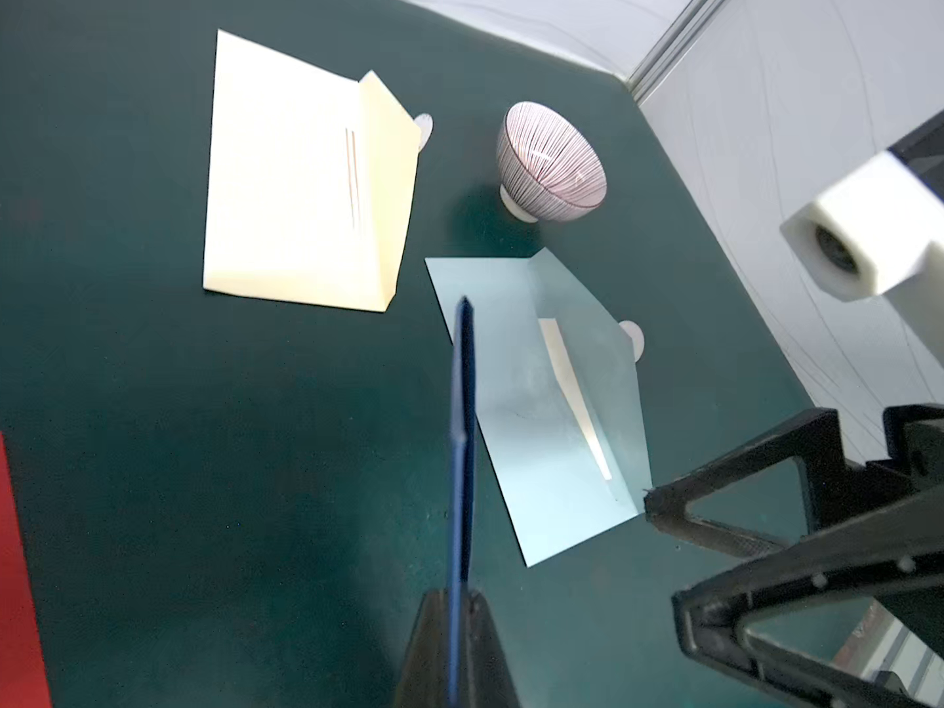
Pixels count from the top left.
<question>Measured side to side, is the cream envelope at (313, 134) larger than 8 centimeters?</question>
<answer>Yes.</answer>
